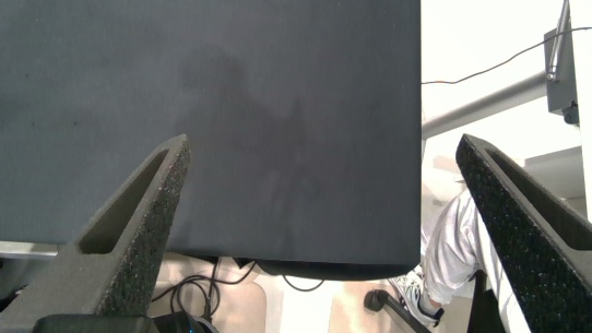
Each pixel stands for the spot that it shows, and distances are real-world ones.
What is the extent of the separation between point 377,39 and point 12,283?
82.7cm

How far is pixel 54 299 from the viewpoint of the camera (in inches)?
2.60

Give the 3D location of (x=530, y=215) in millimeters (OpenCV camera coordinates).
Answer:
(58, 12, 88)

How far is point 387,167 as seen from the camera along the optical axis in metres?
0.408

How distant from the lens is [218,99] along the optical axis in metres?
0.362

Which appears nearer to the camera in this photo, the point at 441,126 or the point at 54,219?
the point at 54,219

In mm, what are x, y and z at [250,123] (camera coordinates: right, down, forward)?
(-47, -44, 368)

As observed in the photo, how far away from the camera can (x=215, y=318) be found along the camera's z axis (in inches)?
41.45

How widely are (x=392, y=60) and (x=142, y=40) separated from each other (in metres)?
0.285

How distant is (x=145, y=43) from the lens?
34.8 cm

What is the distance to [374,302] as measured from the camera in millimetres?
1171

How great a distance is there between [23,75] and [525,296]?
39.1 cm

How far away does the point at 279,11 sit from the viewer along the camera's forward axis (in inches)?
15.72

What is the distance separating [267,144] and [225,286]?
82.7 cm

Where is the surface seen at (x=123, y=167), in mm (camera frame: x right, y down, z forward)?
(-158, 1, 323)

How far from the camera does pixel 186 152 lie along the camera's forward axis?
11.8cm

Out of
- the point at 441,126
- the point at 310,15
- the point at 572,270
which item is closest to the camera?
the point at 572,270

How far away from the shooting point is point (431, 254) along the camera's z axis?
0.995 meters

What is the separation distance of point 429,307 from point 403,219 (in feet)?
2.800

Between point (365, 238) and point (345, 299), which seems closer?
point (365, 238)

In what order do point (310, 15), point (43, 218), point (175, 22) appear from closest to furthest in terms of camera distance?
point (43, 218) → point (175, 22) → point (310, 15)

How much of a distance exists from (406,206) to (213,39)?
281mm

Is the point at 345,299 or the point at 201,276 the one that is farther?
the point at 345,299
